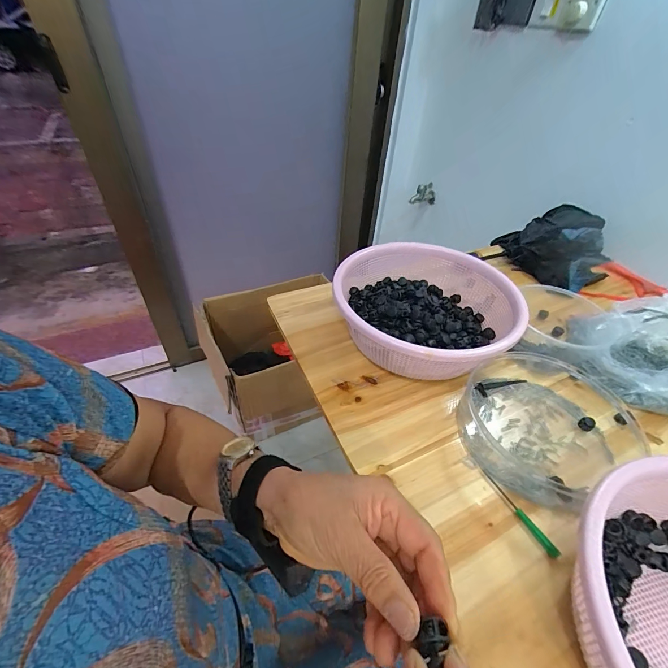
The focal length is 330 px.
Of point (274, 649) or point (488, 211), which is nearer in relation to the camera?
point (274, 649)

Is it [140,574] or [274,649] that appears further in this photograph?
[274,649]

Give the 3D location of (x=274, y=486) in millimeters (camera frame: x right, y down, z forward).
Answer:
(-42, 109, 238)

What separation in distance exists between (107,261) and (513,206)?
215.2 cm

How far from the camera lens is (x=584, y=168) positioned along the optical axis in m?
1.123

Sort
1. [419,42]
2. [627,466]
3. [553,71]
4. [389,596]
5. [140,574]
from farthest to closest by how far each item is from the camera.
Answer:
[419,42], [553,71], [627,466], [140,574], [389,596]

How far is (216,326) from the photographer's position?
4.438ft

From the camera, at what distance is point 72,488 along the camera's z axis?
7.86 inches

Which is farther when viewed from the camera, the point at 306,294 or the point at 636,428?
the point at 306,294

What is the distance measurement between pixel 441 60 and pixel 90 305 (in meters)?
2.034

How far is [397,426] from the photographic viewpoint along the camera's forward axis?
444 millimetres

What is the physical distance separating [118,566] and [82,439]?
0.085m

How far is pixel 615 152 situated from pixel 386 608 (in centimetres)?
145.9

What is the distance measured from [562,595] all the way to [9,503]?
434 mm

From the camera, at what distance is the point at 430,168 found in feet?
3.797

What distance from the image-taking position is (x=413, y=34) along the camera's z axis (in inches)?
41.44

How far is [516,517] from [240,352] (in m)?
1.260

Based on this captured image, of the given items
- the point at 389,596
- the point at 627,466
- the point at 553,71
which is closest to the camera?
the point at 389,596

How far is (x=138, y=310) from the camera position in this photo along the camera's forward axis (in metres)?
1.842

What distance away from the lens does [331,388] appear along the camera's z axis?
19.09 inches

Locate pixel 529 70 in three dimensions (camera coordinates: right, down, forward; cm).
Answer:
(49.2, -66.5, 84.4)

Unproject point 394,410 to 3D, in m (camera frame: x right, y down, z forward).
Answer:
(0.083, 0.105, 0.462)

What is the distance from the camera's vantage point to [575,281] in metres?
0.685
